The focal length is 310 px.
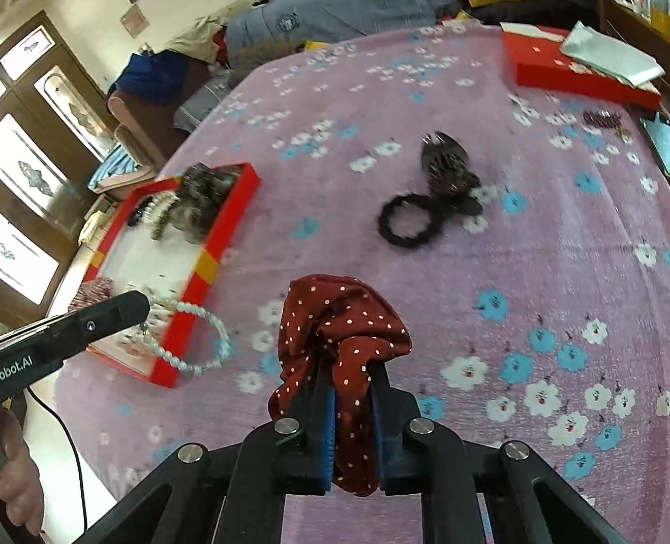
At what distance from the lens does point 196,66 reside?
1.551 metres

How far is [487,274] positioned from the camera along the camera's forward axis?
206mm

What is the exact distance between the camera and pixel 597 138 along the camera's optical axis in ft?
0.747

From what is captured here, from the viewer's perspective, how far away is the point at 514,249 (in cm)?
20.7

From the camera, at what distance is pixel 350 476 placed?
9.4 cm

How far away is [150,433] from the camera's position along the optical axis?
227 millimetres

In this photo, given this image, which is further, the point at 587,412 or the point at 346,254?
the point at 346,254

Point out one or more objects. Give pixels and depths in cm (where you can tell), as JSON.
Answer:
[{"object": "red polka-dot scrunchie", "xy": [338, 319], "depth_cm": 11.7}, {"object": "pale green bead bracelet", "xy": [201, 340]}]

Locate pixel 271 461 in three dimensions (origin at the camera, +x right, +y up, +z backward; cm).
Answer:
(-1.5, -4.4, -6.3)

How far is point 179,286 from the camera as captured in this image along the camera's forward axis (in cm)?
30.7

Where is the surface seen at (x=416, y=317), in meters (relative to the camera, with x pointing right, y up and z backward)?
(0.056, -0.031, -0.209)

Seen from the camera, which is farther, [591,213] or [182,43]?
[182,43]

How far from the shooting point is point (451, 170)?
0.761ft

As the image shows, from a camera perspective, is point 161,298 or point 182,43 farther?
point 182,43

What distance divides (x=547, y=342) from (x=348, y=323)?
14.5 cm

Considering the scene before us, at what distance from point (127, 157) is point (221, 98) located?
1119 mm

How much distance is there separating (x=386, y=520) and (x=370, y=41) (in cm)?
73.3

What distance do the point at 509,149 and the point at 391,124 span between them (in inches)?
5.58
